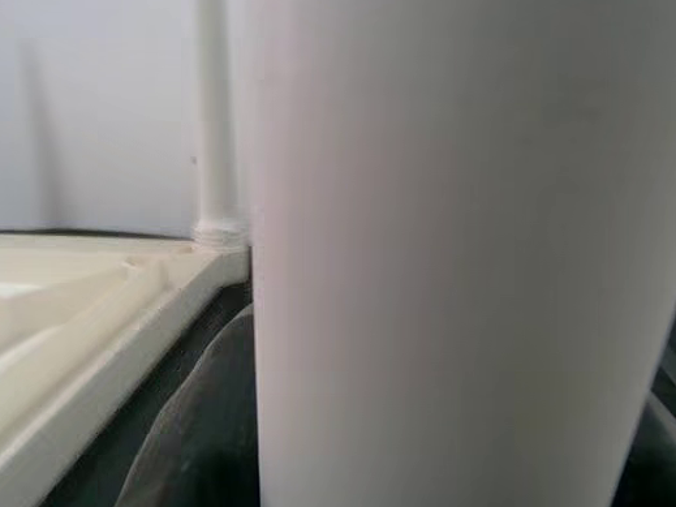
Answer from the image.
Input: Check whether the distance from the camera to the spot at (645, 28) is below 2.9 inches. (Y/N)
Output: Y
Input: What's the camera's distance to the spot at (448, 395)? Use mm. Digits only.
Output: 53
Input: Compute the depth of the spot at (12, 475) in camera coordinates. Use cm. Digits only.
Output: 22.2
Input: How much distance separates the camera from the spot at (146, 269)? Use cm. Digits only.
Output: 48.2
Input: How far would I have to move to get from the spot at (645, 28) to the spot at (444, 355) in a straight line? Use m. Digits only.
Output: 0.033
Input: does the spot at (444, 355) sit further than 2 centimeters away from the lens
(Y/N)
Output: Y
